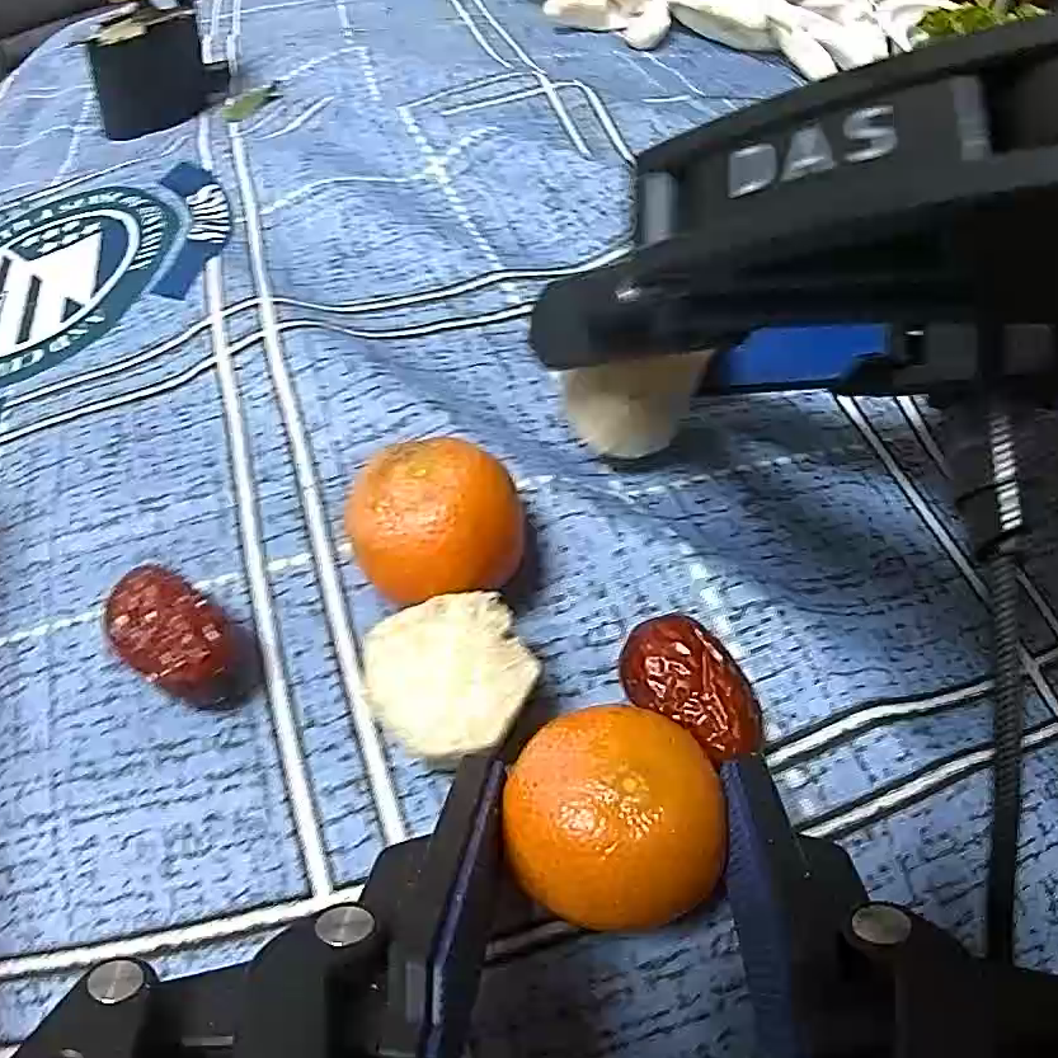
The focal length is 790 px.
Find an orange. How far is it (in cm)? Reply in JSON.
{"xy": [614, 817], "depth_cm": 10.5}
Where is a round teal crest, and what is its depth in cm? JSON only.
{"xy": [40, 283], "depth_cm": 20.6}
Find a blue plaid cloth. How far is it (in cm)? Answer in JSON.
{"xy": [346, 277], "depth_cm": 21.3}
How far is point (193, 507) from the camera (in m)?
0.160
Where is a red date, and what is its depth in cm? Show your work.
Pixel: (690, 690)
Endpoints: (629, 634), (762, 738)
Size in pixels = √((762 - 629)² + (738 - 634)²) = 169 px
Physical size ≈ 3.0 cm
Depth = focal length × physical size / size in pixels = 790 × 3.0 / 169 = 14.0 cm
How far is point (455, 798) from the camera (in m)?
0.106
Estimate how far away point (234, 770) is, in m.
0.128
